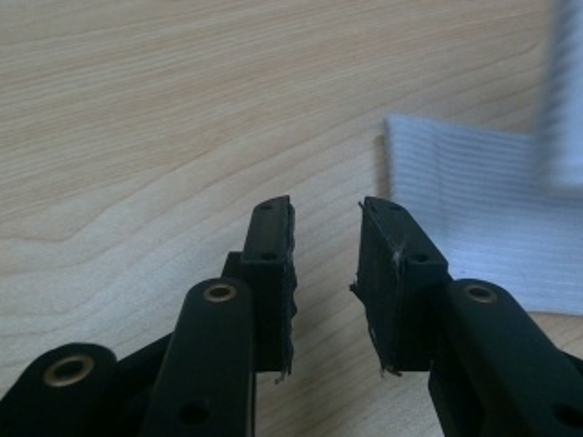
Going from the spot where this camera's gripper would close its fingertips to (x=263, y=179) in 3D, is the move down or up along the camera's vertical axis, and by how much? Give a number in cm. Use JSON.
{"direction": "up", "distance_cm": 2.2}

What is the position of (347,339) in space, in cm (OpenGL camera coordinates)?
(1.7, -3.7, -12.1)

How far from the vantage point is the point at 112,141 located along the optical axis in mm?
151

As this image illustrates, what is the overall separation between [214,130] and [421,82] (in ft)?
0.301

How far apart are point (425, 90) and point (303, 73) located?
0.174 ft

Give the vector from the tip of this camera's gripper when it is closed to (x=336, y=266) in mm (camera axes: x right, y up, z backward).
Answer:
(6, -9, -19)

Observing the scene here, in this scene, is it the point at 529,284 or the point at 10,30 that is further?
the point at 10,30

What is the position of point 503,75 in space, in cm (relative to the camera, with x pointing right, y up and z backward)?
(9.5, 6.4, -17.6)

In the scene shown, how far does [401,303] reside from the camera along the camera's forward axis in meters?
0.074

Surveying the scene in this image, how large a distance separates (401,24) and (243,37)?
0.249ft

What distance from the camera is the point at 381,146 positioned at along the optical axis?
15.5 centimetres

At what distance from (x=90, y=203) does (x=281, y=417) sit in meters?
0.096

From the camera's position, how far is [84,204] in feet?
0.454

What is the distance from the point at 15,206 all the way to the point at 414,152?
14.3cm

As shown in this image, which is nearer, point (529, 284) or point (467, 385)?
point (467, 385)

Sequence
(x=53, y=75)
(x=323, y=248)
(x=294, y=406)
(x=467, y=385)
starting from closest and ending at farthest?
1. (x=467, y=385)
2. (x=294, y=406)
3. (x=323, y=248)
4. (x=53, y=75)

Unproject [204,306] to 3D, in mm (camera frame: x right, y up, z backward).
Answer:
(-15, -15, -67)

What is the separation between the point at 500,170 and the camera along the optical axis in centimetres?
14.8

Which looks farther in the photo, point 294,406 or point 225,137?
point 225,137

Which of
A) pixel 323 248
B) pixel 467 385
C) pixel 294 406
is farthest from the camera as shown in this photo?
pixel 323 248

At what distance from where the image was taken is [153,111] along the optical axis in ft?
0.519

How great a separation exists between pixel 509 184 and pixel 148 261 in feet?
0.429

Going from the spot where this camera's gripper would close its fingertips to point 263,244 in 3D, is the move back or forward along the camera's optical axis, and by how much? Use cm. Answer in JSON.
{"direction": "back", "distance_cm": 3.5}

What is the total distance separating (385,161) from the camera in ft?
0.499

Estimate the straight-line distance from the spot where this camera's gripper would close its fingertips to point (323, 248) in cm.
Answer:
2.2

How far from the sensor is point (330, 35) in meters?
0.182

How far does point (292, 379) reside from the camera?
4.56 inches
